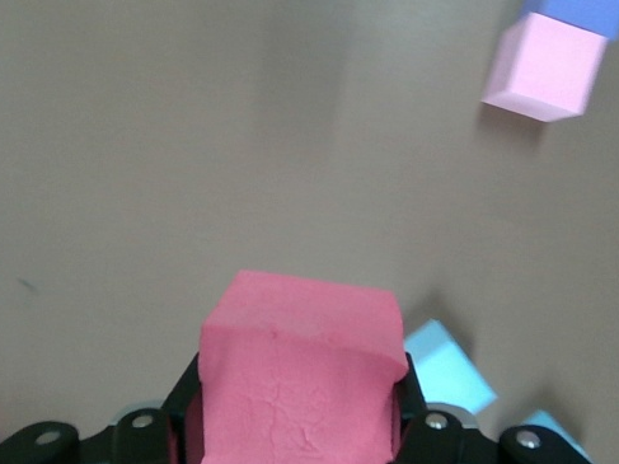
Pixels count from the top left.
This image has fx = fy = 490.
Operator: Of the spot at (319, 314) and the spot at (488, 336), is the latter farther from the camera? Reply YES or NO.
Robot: YES
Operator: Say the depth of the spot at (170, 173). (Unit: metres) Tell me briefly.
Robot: Close to 0.436 m.
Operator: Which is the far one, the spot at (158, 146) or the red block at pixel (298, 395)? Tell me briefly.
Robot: The spot at (158, 146) is deeper.
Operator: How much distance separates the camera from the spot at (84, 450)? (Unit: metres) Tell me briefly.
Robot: 0.117 m.
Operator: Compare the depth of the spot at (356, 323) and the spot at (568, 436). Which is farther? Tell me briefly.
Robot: The spot at (568, 436) is more distant.
